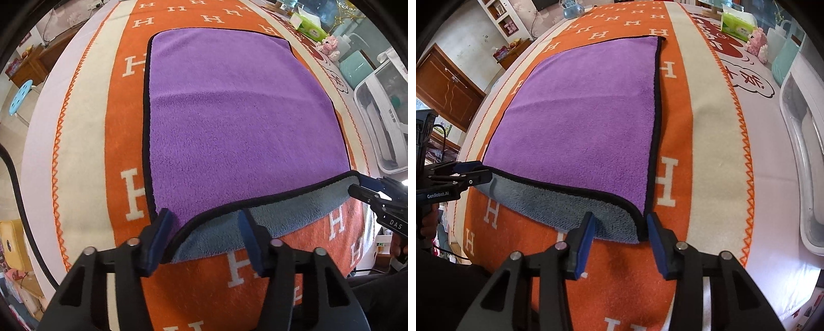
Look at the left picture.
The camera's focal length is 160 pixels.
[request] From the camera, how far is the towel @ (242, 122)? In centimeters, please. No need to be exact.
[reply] around 16 cm
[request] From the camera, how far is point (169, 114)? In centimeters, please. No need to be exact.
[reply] around 15 cm
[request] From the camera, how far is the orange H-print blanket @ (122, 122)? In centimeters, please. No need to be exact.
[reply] around 14 cm
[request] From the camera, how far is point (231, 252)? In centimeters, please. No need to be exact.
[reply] around 13 cm
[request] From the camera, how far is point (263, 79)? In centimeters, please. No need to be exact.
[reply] around 18 cm
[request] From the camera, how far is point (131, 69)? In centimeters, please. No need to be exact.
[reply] around 16 cm
